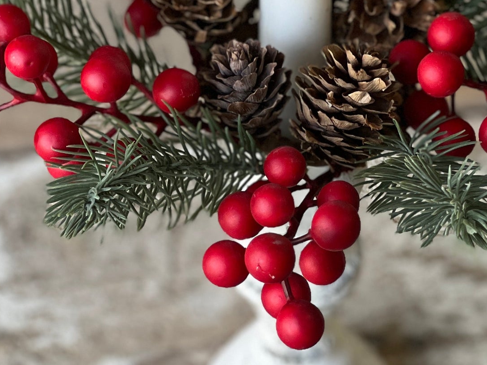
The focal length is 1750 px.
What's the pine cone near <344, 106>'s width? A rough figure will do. The pine cone near <344, 106>: about 3 cm.
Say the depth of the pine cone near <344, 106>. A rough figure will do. Its depth is about 55 cm.
